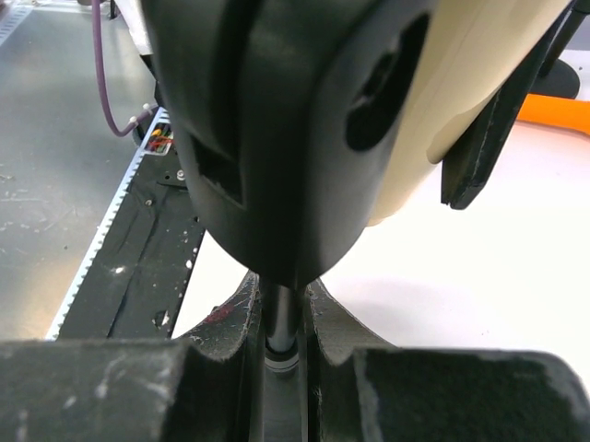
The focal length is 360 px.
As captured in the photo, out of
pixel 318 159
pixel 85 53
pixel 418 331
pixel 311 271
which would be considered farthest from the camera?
pixel 85 53

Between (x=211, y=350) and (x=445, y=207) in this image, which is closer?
(x=211, y=350)

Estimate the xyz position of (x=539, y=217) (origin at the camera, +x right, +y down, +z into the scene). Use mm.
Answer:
(281, -7, 411)

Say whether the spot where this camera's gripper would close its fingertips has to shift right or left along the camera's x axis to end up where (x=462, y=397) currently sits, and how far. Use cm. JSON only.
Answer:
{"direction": "right", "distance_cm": 1.8}

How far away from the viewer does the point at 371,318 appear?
367 mm

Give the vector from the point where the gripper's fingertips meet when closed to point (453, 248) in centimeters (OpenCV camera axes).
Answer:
(17.9, 0.7, 25.0)

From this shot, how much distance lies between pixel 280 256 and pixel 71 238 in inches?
17.48

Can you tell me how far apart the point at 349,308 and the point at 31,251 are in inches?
14.69

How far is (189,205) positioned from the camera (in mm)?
443

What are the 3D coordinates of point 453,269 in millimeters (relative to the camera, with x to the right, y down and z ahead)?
(170, 49, 387)

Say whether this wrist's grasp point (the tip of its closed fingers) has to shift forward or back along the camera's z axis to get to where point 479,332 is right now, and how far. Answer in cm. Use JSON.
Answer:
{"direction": "forward", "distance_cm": 20.4}

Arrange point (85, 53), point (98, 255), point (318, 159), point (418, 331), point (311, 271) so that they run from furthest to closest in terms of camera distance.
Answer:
1. point (85, 53)
2. point (98, 255)
3. point (418, 331)
4. point (311, 271)
5. point (318, 159)

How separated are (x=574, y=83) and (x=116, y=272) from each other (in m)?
0.644

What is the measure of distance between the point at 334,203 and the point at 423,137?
0.032 metres

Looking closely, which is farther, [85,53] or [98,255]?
[85,53]

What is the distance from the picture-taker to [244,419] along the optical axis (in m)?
0.064

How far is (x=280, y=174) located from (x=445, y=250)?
1.265 ft

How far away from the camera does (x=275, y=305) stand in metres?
0.105

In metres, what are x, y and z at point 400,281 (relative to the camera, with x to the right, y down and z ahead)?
(0.112, 0.061, 0.384)

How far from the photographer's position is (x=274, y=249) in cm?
6.8

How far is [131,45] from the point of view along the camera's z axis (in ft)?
2.009

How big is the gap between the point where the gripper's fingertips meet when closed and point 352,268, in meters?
0.256

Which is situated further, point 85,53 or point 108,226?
point 85,53

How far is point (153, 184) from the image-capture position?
45.8cm

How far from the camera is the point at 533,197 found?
0.425m

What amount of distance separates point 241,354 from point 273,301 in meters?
0.039

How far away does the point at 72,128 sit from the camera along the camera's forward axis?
1.695 feet
